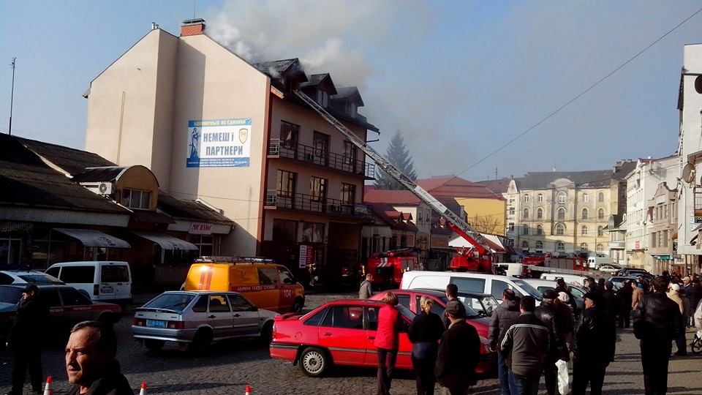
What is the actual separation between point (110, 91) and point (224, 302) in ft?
100

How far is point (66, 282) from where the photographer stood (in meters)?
19.9

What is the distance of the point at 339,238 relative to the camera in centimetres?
4803

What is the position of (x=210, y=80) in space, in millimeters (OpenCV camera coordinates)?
(-8792, -7285, 40344)

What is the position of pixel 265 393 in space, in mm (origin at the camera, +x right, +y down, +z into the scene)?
(-1406, 3201, 10570)

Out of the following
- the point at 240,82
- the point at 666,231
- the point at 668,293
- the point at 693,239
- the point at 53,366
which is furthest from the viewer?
the point at 666,231

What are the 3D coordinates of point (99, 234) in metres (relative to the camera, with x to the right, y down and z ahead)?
(-10.87, 1.60, 27.95)

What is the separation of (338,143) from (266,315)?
30.6 metres

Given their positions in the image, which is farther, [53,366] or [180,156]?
[180,156]

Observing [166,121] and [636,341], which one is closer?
[636,341]

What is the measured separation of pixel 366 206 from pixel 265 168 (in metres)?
13.4

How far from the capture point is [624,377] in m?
12.7

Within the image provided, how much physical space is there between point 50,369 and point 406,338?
6.62 metres

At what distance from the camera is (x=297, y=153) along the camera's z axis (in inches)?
1615

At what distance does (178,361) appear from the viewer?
13.4 meters

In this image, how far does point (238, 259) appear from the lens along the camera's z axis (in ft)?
68.0

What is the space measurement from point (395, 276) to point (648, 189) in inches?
1996

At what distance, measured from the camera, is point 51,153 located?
33.7 m

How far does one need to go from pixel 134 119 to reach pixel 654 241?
50.3m

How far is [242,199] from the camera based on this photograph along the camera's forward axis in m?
39.0

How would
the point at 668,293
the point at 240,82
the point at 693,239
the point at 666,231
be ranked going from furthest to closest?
1. the point at 666,231
2. the point at 240,82
3. the point at 693,239
4. the point at 668,293

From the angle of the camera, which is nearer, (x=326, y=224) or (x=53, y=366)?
(x=53, y=366)

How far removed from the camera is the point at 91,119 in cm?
4194
